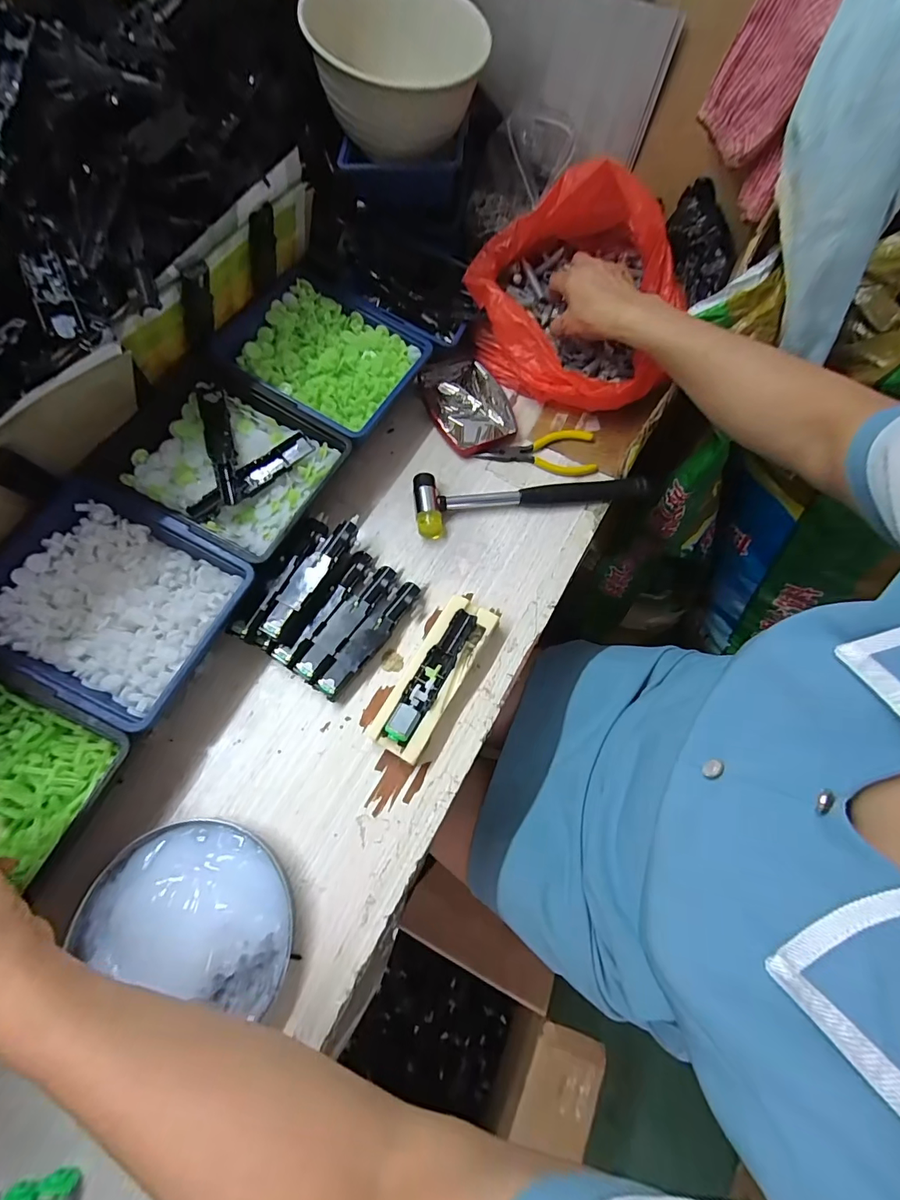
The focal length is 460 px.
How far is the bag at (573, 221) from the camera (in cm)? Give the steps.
Opposite edges: (587, 160), (587, 412)
Physical size across the line of sight ≈ 26.3 cm
Size in the image = 412 - 160 = 252 px
Distance = focal length * physical size / size in the image = 460 * 26.3 / 252 = 48.0 cm
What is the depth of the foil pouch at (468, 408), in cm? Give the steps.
Opposite edges: (447, 361), (489, 450)
Physical size across the line of sight ≈ 10.7 cm
Size in the image = sqrt((489 - 447)^2 + (450 - 361)^2) = 98 px
Distance = focal length * physical size / size in the image = 460 * 10.7 / 98 = 50.2 cm
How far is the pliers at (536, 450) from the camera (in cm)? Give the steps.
Opposite edges: (477, 456), (597, 471)
Physical size across the line of sight ≈ 12.6 cm
Size in the image = sqrt((597 - 477)^2 + (471 - 456)^2) = 121 px
Distance = focal length * physical size / size in the image = 460 * 12.6 / 121 = 47.9 cm
